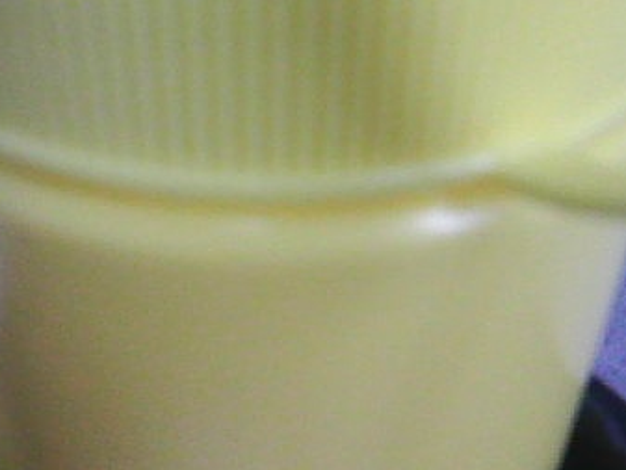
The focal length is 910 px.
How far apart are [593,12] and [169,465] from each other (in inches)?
1.59

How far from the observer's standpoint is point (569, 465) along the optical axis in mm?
79

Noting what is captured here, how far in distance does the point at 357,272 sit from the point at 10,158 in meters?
0.020

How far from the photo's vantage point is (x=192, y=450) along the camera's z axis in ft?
0.205

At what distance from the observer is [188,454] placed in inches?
2.48

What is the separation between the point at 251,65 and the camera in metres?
0.044

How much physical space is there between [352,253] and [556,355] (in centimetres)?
2.0

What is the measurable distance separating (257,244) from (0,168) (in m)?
0.015

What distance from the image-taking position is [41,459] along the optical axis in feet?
0.231

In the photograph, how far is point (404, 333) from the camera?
5.4cm

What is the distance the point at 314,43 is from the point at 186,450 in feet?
0.103

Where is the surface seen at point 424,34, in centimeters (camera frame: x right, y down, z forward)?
(0.6, -1.1, 4.8)

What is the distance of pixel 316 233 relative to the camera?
4.8 cm

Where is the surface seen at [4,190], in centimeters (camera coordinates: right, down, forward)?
(-1.7, -0.2, 5.0)

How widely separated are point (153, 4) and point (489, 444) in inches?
1.49

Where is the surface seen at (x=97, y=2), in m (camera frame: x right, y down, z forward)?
(-0.010, -0.011, 0.043)

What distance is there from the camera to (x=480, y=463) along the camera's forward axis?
0.218 feet

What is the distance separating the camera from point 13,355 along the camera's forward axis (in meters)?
0.062
